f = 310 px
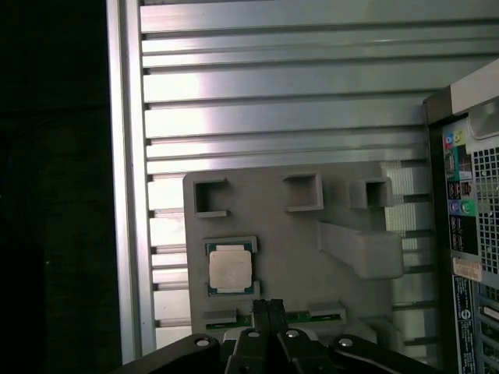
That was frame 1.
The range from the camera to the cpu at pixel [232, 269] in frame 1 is 31.6 cm.
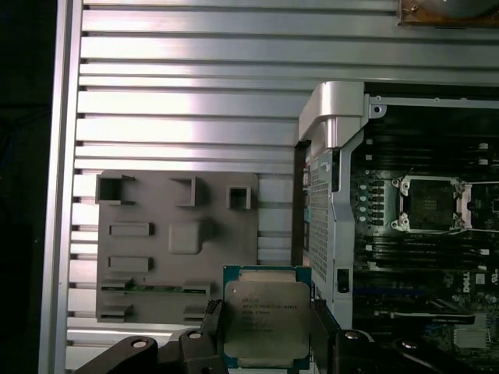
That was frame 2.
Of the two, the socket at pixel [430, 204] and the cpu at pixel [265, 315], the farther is the socket.
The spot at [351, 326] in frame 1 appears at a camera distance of 33.0 cm.
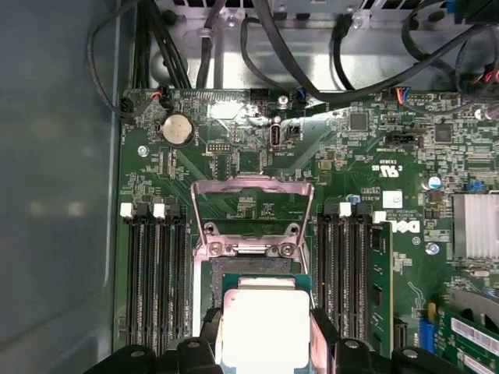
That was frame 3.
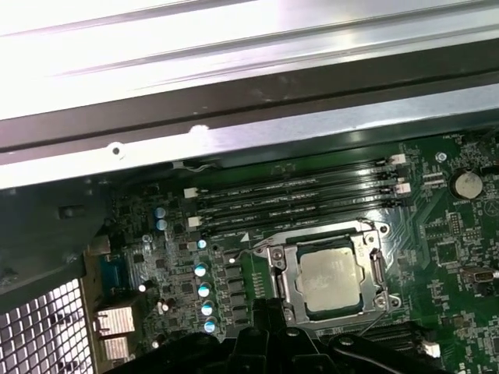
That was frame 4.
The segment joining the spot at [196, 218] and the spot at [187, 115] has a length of 14.1 cm.
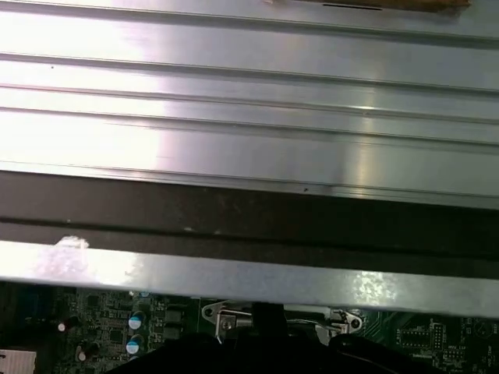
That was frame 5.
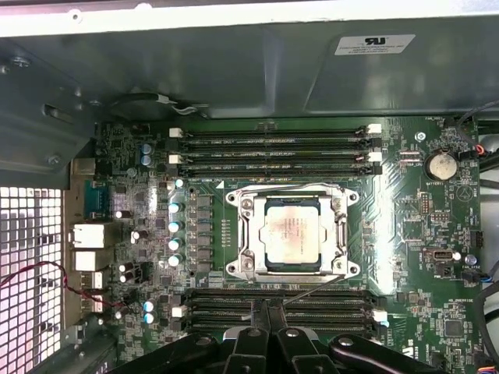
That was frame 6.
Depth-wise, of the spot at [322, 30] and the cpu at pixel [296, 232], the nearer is the spot at [322, 30].
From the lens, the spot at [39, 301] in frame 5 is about 19.2 cm away.
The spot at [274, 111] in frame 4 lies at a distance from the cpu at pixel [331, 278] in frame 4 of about 17.3 cm.
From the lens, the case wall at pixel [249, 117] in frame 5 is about 22.7 cm away.
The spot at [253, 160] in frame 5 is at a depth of 23.0 cm.
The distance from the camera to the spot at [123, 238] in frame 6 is 25.1 cm.
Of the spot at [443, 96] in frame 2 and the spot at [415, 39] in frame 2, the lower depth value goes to the spot at [443, 96] in frame 2.
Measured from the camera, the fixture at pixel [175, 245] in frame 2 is 28.2 cm away.
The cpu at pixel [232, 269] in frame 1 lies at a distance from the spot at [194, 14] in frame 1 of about 28.5 cm.
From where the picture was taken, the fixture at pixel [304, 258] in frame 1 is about 33.3 cm away.
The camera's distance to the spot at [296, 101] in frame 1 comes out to 34.4 cm.
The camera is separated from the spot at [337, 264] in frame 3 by 20.2 cm.
